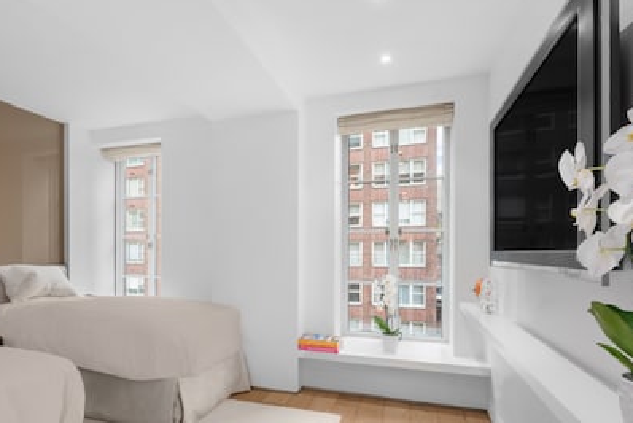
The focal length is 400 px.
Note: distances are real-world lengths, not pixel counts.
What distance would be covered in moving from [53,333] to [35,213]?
1.72 m

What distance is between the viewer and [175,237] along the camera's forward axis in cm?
383

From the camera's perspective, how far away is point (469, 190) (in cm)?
330

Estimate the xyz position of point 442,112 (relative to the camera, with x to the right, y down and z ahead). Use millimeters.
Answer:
(966, -763, 3463)

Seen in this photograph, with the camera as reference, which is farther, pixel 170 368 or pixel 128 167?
pixel 128 167

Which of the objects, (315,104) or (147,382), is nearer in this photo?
(147,382)

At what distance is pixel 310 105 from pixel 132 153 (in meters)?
2.02

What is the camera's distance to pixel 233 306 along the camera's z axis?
3334mm

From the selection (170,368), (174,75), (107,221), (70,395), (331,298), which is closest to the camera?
(70,395)

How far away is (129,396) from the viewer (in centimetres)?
236

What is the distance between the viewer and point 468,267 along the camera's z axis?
10.7 ft

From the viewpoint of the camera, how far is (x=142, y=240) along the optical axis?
14.2 feet

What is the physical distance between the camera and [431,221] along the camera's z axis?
11.8ft

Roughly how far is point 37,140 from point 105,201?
92cm

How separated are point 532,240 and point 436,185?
1861 mm

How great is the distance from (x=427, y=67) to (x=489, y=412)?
2.56 metres

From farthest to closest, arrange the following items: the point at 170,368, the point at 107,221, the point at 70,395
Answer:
the point at 107,221 > the point at 170,368 > the point at 70,395

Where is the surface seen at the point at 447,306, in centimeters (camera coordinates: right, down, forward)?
(108, 82, 349)

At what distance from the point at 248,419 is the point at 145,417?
0.70 meters

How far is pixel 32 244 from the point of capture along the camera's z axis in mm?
3536

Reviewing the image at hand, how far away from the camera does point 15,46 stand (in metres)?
2.58

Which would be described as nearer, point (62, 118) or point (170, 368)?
point (170, 368)

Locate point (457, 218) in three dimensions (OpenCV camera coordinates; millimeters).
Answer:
(1058, 79, 3300)
